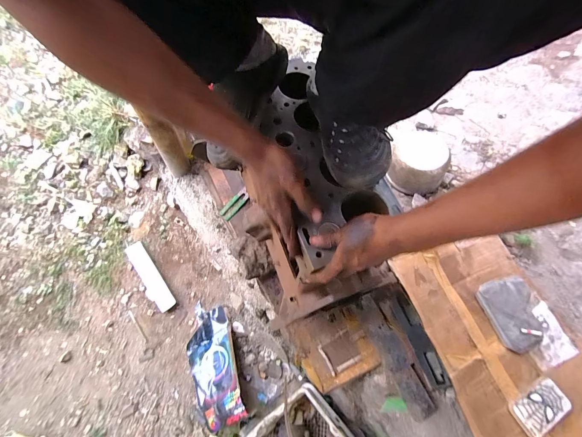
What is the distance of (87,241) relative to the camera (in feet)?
4.56

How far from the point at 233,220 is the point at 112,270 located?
2.542 feet

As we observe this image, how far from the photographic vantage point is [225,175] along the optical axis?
1.06 m

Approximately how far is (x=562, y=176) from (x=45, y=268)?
181.0cm

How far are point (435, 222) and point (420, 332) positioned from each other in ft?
2.08

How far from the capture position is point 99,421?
1.12 metres

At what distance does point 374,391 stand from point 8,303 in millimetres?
1614

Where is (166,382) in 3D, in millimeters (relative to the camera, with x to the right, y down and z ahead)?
(-533, 704, 1194)

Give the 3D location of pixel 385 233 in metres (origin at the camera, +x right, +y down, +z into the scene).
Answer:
(0.115, 0.018, 0.338)

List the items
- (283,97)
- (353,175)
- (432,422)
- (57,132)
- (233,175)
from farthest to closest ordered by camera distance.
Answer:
(57,132)
(233,175)
(432,422)
(283,97)
(353,175)

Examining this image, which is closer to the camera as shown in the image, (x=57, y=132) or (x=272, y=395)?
(x=272, y=395)

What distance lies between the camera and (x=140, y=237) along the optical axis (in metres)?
1.37

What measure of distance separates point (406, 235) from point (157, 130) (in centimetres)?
81.1

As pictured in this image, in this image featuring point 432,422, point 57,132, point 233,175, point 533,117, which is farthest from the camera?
point 57,132

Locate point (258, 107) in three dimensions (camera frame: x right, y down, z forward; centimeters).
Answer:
(-5.7, -19.8, 49.4)

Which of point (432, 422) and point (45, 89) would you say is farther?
point (45, 89)

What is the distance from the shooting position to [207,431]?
1128 mm

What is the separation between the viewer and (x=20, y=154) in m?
1.56

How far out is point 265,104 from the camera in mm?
508

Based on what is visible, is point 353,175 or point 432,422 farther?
point 432,422

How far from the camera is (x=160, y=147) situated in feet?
2.88

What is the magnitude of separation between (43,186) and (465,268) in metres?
1.99

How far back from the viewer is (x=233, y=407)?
1.06m
